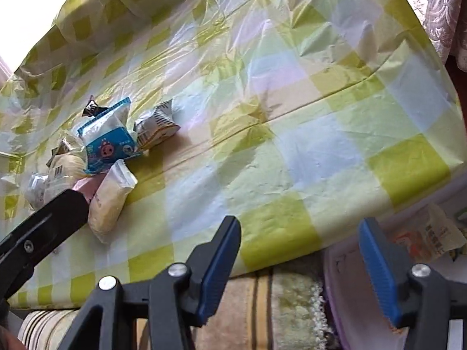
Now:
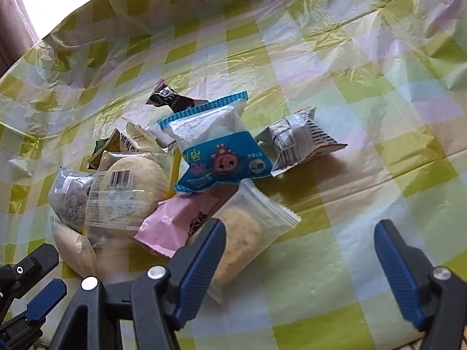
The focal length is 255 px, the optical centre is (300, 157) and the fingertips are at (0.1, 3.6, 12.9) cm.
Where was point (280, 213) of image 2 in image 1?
[129, 179]
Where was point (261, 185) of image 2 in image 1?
[130, 162]
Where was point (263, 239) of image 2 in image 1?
[119, 198]
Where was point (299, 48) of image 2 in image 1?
[190, 46]
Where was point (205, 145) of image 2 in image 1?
[96, 141]
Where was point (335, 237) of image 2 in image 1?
[165, 195]
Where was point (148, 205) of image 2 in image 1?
[70, 185]
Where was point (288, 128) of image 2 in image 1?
[142, 120]
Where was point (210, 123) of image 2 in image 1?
[101, 125]
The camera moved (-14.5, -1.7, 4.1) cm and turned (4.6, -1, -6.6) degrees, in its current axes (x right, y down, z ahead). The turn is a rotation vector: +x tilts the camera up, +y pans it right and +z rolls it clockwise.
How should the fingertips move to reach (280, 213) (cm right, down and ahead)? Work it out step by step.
Match in image 1: (129, 179)
Lens distortion: too large to triangulate
Depth by eye ≈ 15.6 cm
Right of the camera = (x − centre x) × depth ÷ focal length = (280 − 300) × 15.6 ÷ 255 = -1.2 cm
Down from the camera = (y − centre y) × depth ÷ focal length = (213 − 157) × 15.6 ÷ 255 = 3.4 cm
From the fingertips = (right, down, depth) − fingertips = (-1.2, 3.4, 15.6) − (0.1, 3.6, 12.9) = (-1.3, -0.2, 2.7) cm
Is that point where the fingertips would close? no
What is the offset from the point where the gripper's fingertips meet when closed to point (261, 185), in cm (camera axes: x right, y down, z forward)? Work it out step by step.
Match in image 1: (130, 162)
Lens distortion: too large to triangulate
Depth by eye ≈ 19.4 cm
Right of the camera = (x − centre x) × depth ÷ focal length = (261 − 300) × 19.4 ÷ 255 = -3.0 cm
Down from the camera = (y − centre y) × depth ÷ focal length = (185 − 157) × 19.4 ÷ 255 = 2.1 cm
From the fingertips = (right, down, depth) − fingertips = (-3.0, 2.1, 19.4) − (0.1, 3.6, 12.9) = (-3.1, -1.5, 6.5) cm
Is that point where the fingertips would close? no
